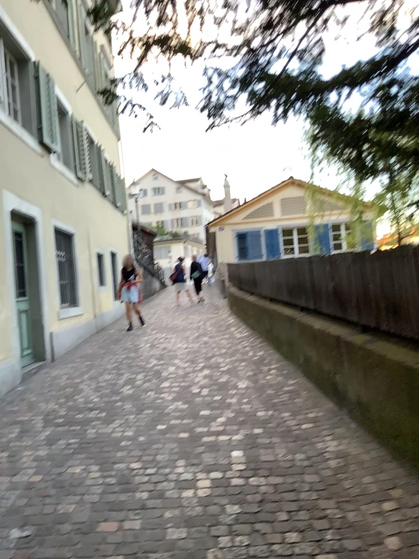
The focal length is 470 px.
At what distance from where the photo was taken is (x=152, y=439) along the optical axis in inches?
141

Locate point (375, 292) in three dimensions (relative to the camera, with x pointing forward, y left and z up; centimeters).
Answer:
(339, -122, -14)

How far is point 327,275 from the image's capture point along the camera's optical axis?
4.46 meters

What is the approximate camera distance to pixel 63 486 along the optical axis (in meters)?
2.89

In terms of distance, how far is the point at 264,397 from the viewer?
14.9ft

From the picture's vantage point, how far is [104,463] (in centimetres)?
319

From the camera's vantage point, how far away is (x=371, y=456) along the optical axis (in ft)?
10.0

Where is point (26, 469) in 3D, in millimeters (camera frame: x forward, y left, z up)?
(3162, 1239, -1331)

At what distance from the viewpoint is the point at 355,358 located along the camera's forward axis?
3.68 metres

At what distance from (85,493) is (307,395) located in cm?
241

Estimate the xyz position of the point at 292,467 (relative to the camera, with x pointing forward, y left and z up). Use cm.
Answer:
(300, -54, -125)

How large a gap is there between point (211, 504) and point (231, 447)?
77cm

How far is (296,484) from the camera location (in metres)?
2.77

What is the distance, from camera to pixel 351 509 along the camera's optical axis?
2.49 metres

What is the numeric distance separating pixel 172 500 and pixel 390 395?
1510mm
